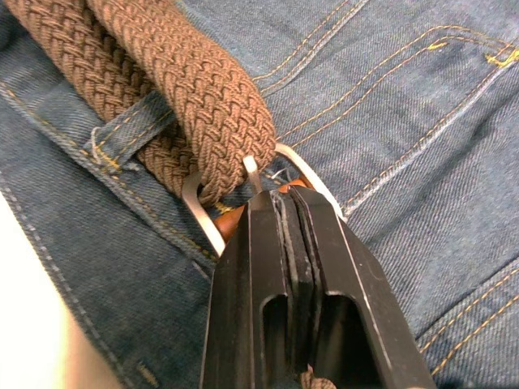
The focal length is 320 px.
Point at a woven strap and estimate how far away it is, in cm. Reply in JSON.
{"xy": [195, 90], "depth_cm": 9.5}
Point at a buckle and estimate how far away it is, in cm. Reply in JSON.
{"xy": [252, 173], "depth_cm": 10.0}
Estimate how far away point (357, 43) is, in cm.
15.3
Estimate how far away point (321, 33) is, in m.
0.16
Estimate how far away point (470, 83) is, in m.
0.14
